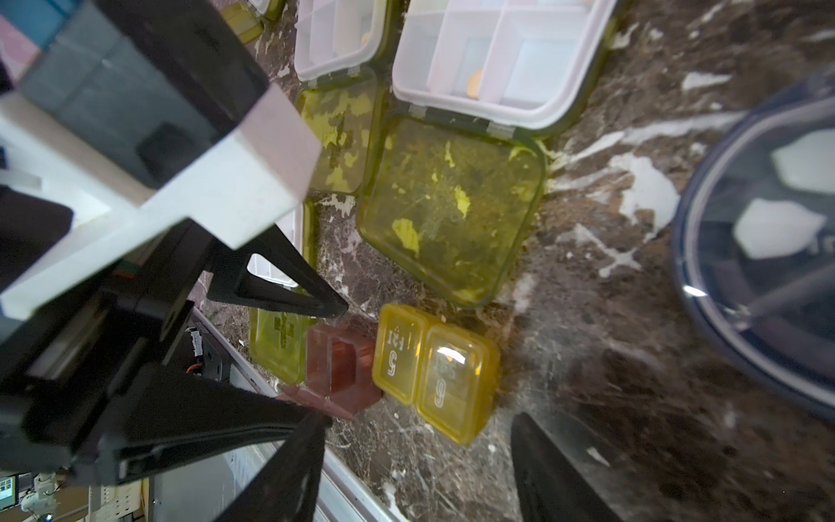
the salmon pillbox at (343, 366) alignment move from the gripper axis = left: 4.5 centimeters, then down: 4.8 centimeters
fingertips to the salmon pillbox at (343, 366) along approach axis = 7.3 centimeters
